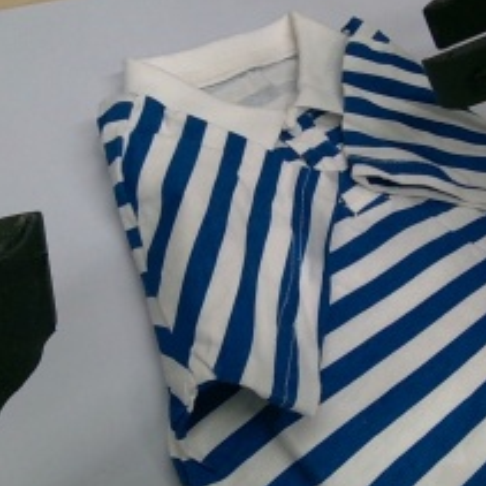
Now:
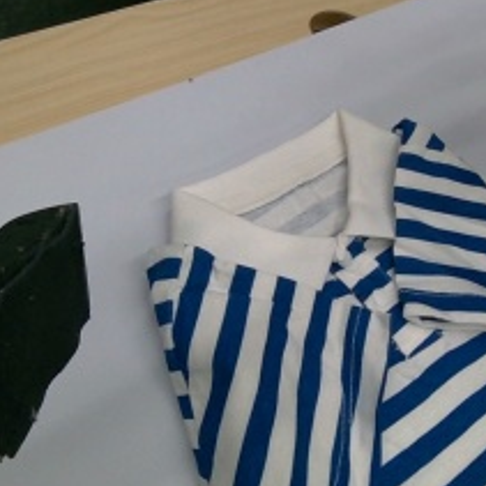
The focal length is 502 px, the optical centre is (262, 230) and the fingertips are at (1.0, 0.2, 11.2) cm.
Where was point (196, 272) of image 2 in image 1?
[147, 116]
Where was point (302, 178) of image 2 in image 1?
[255, 63]
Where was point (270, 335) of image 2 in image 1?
[220, 175]
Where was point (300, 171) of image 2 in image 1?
[252, 58]
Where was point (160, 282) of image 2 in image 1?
[110, 124]
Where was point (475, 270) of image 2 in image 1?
[421, 145]
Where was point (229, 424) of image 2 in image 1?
[177, 239]
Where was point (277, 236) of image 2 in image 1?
[229, 105]
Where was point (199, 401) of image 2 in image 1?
[148, 229]
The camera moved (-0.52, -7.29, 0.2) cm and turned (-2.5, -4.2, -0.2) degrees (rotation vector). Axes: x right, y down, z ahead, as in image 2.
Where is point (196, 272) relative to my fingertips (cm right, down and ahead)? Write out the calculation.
Same point in image 1: (147, 116)
Lens distortion: small
Without the rotation = (147, 116) rotated by (2.5, 4.2, 0.2) degrees = (185, 94)
Parallax in y = 94 - 272 = -178 px
Pixels from centre = 94 - 230 = -136 px
Depth = (focal length × move down - pixels from centre × move ahead) / parallax = (502 × (-7.29) - (-136) × 0.2) / (-178) = (-3659.58 - (-27.2)) / (-178) = -3632.38 / (-178) = 20.4 cm
Right of the camera = (x - centre x) × depth / focal length = (196 - 262) × 20.4 / 502 = -2.7 cm
Down from the camera = (y - centre y) × depth / focal length = (272 - 230) × 20.4 / 502 = 1.7 cm
From the fingertips = (right, down, depth) - fingertips = (-2.7, 1.7, 20.4) - (1.0, 0.2, 11.2) = (-3.7, 1.5, 9.2) cm
Would the fingertips close on that exact spot? no
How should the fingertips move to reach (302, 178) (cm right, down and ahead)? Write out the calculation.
Same point in image 1: (255, 63)
Lens distortion: small
Without the rotation = (255, 63) rotated by (2.5, 4.2, 0.2) degrees = (293, 38)
Parallax in y = 38 - 178 = -140 px
Pixels from centre = 38 - 230 = -192 px
Depth = (focal length × move down - pixels from centre × move ahead) / parallax = (502 × (-7.29) - (-192) × 0.2) / (-140) = (-3659.58 - (-38.4)) / (-140) = -3621.18 / (-140) = 25.9 cm
Right of the camera = (x - centre x) × depth / focal length = (302 - 262) × 25.9 / 502 = 2.1 cm
Down from the camera = (y - centre y) × depth / focal length = (178 - 230) × 25.9 / 502 = -2.7 cm
From the fingertips = (right, down, depth) - fingertips = (2.1, -2.7, 25.9) - (1.0, 0.2, 11.2) = (1.1, -2.9, 14.7) cm
Would the fingertips close on that exact spot? no
